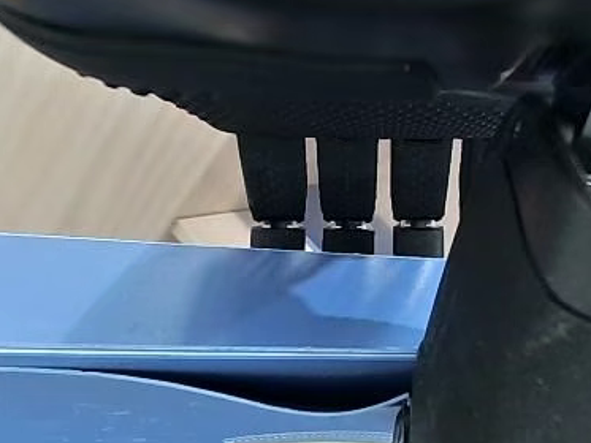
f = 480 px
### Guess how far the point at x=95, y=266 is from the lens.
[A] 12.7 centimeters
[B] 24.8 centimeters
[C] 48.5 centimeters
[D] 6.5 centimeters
A

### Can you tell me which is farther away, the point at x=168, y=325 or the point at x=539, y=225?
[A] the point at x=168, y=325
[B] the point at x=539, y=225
A

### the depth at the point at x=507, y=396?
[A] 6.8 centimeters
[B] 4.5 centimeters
A

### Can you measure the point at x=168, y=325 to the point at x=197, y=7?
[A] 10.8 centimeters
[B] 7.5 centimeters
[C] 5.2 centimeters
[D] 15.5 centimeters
B

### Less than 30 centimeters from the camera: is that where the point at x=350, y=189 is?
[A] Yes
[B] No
A

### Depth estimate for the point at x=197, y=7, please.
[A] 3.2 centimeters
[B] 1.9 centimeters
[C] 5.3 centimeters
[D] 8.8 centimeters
C

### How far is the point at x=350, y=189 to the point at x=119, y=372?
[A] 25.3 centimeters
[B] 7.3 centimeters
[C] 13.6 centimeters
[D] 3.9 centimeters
B

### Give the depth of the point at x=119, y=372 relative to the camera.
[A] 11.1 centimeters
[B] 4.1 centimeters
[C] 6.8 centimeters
A

